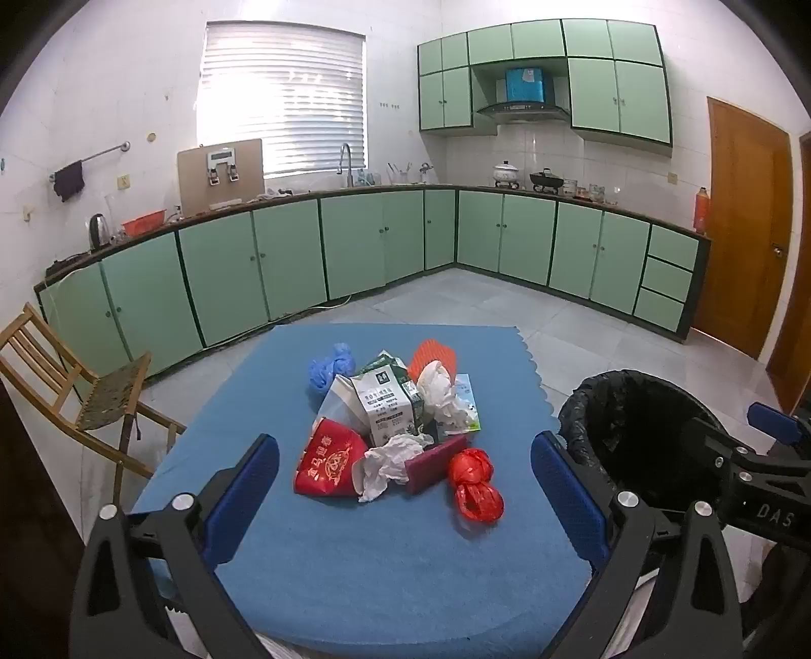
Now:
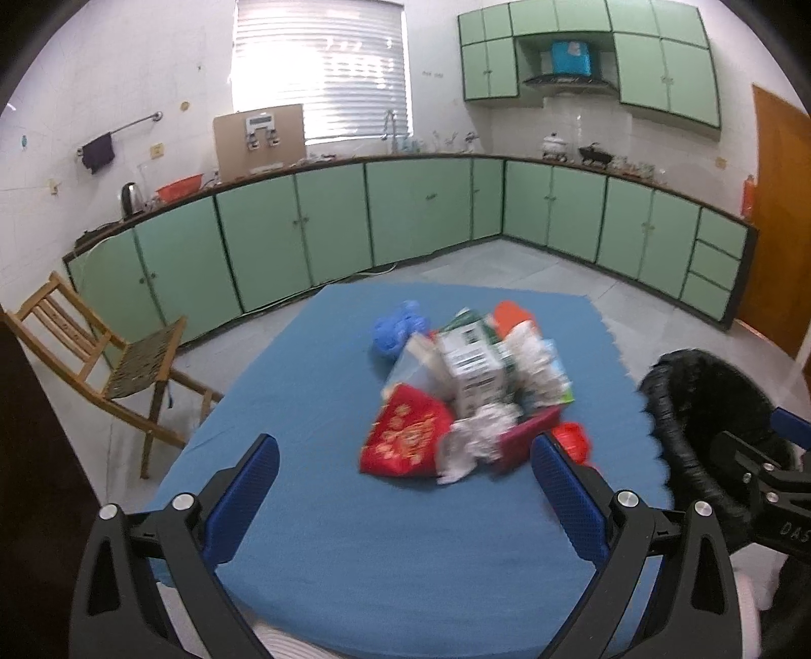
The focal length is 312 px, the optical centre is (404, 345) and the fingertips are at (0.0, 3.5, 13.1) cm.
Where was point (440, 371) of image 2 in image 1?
[357, 408]
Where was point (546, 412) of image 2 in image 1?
[450, 441]
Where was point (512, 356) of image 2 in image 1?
[420, 393]
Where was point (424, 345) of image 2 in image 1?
[346, 385]
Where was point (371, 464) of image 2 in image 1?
[303, 485]
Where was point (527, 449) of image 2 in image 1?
[437, 472]
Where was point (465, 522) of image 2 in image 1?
[381, 534]
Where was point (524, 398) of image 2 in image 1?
[437, 428]
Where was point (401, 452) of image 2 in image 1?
[325, 475]
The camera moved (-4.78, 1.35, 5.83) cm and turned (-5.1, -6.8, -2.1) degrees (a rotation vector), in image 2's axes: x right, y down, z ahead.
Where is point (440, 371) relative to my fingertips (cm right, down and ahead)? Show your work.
In image 1: (357, 408)
Lens distortion: small
Without the rotation = (357, 408) rotated by (5.1, 6.8, 2.1) degrees = (393, 378)
Parallax in x = 393 - 440 = -47 px
Pixels from centre = 393 - 404 = -11 px
Depth = (focal length · move right - pixels from centre · move ahead) / parallax = (312 · (-4.78) - (-11) · 5.83) / (-47) = (-1491.36 - (-64.13)) / (-47) = -1427.23 / (-47) = 30.4 cm
Right of the camera = (x - centre x) · depth / focal length = (440 - 404) · 30.4 / 312 = 3.5 cm
Down from the camera = (y - centre y) · depth / focal length = (371 - 345) · 30.4 / 312 = 2.5 cm
From the fingertips = (right, down, depth) - fingertips = (3.5, 2.5, 30.4) - (0.0, 3.5, 13.1) = (3.5, -1.0, 17.3) cm
Would closing now pinch that exact spot? no
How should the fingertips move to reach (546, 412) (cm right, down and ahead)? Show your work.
In image 1: (450, 441)
Lens distortion: too large to triangulate
Depth ≈ 27.1 cm
Right of the camera ≈ 13.5 cm
Down from the camera ≈ 6.4 cm
From the fingertips = (right, down, depth) - fingertips = (13.5, 6.4, 27.1) - (0.0, 3.5, 13.1) = (13.5, 2.9, 14.0) cm
Would closing now pinch that exact spot? no
